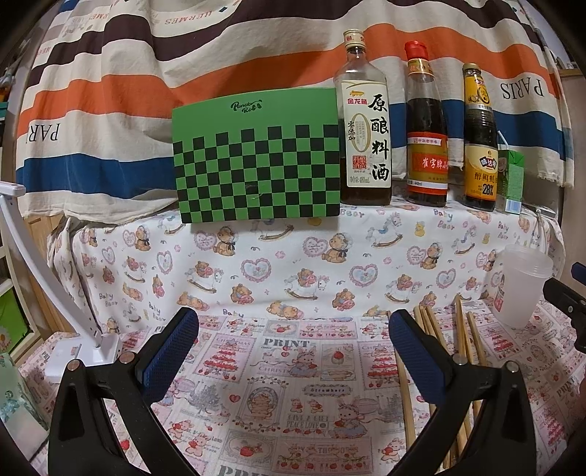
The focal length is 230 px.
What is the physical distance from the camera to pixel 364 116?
0.760 ft

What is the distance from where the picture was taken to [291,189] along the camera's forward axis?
0.217m

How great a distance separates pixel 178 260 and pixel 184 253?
13mm

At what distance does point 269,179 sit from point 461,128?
1.024 feet

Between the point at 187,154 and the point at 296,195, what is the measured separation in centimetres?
12.4

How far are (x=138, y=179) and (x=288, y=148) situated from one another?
233 mm

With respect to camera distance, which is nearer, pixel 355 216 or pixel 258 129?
pixel 258 129

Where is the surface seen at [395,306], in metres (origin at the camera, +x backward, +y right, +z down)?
(-0.285, 0.145, 0.087)

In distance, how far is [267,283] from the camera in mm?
277

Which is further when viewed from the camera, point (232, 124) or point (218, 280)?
point (218, 280)

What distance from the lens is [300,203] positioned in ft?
0.729

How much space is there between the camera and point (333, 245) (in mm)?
259

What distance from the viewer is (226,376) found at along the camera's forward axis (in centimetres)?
19.8

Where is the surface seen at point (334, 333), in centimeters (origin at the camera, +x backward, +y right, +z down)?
(-26.4, 5.4, 11.1)

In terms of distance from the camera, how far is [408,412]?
5.37 inches

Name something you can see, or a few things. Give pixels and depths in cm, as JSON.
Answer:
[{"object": "green checkered box", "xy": [256, 157], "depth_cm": 20.6}, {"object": "chopsticks", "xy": [461, 336], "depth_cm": 20.3}]

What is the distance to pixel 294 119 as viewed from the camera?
191 mm

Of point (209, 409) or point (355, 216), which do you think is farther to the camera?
point (355, 216)
